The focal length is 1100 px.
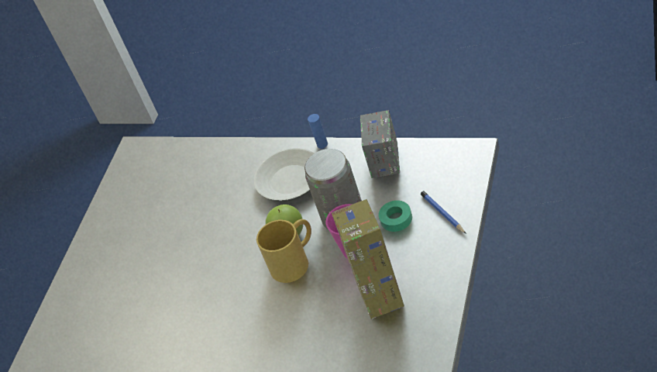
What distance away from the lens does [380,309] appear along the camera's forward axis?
196.9 centimetres

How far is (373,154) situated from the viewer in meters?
2.169

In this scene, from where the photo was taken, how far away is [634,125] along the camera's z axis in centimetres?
310.9

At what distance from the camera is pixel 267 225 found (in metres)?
2.070

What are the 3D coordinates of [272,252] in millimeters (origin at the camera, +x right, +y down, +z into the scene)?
(-103, 122, 2021)

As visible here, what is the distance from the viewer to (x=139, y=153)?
243.9cm

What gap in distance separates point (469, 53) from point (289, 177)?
4.542 feet

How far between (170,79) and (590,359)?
1800mm

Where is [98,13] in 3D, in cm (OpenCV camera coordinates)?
(-68.8, -51.5, 328.6)

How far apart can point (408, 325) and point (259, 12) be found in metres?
2.158

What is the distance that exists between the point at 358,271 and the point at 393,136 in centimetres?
42.1

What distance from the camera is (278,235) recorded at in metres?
2.099

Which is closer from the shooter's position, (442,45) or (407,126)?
(407,126)

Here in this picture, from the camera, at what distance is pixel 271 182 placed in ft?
7.459

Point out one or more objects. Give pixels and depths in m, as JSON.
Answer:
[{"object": "box", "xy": [380, 144], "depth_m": 2.150}]

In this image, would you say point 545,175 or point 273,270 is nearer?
point 273,270

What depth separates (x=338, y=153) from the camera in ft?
6.786

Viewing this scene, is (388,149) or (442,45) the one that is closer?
(388,149)
